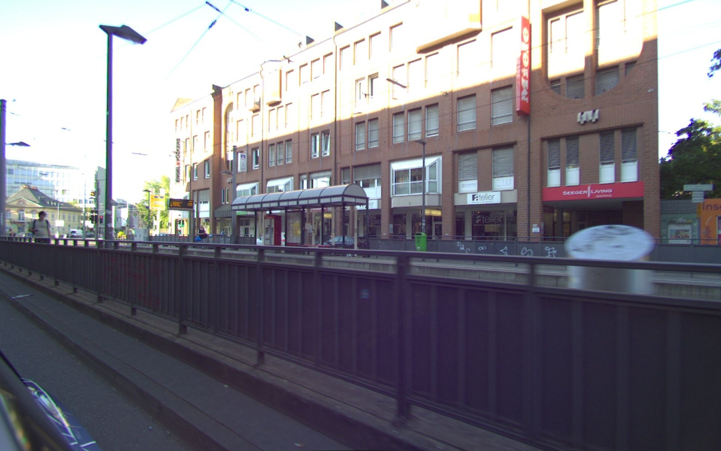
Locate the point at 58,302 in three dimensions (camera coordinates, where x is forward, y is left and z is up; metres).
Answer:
(6.78, 5.37, -1.38)

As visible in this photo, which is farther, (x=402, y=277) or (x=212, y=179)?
(x=212, y=179)

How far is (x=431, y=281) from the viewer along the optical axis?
10765 millimetres

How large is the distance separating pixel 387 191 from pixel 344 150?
5.43 m

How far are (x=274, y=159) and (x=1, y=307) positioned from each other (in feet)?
96.2

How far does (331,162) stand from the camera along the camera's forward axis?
99.6ft

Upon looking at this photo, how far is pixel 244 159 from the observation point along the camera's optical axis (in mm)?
37826

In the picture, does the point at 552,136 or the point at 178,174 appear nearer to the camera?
the point at 552,136

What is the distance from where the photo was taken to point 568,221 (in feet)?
97.6

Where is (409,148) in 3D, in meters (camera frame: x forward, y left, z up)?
(25.48, -3.72, 5.03)

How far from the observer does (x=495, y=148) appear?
2209cm

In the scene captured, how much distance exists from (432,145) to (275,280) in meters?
16.7

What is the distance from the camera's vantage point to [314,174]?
32.0 meters

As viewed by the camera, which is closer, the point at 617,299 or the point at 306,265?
the point at 617,299

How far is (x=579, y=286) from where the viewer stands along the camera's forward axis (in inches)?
355

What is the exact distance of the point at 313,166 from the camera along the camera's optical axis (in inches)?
1243

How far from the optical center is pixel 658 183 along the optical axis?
55.3 ft

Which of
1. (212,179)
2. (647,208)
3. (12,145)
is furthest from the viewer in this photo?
(212,179)

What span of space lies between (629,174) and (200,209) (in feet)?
136

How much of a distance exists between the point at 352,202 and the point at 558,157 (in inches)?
477

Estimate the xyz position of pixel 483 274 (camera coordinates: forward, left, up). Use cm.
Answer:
(1055, -361, -139)

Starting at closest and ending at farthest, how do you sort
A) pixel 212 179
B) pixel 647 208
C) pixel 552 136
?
1. pixel 647 208
2. pixel 552 136
3. pixel 212 179

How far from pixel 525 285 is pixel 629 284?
217cm
